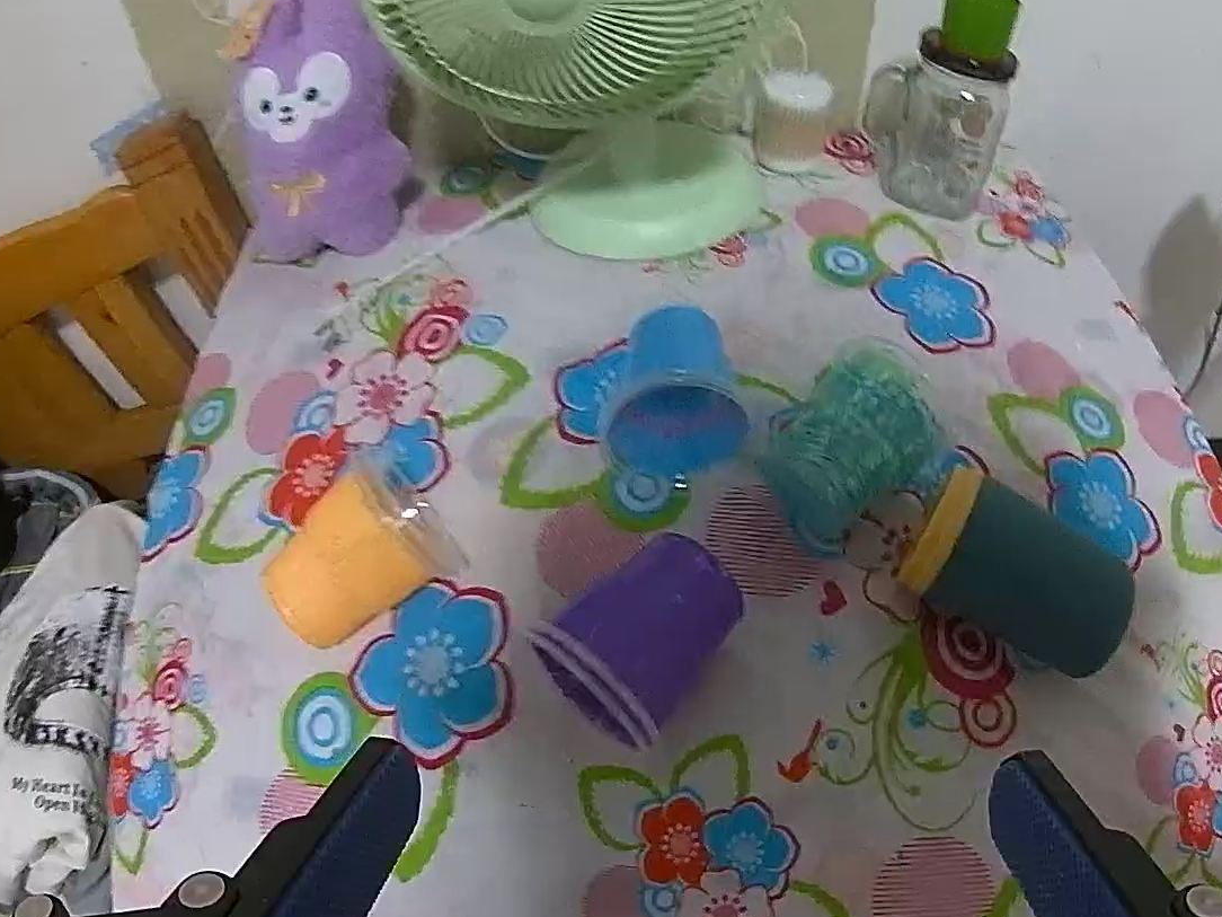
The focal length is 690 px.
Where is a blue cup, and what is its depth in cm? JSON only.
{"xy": [678, 409], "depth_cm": 36.9}
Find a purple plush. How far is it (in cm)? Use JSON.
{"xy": [317, 122], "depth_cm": 36.1}
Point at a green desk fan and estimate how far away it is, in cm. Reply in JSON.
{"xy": [582, 32], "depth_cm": 25.9}
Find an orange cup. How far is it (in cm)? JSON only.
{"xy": [351, 567], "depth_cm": 28.0}
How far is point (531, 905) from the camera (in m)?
0.266
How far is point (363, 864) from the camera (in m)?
0.089
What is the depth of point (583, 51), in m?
0.271
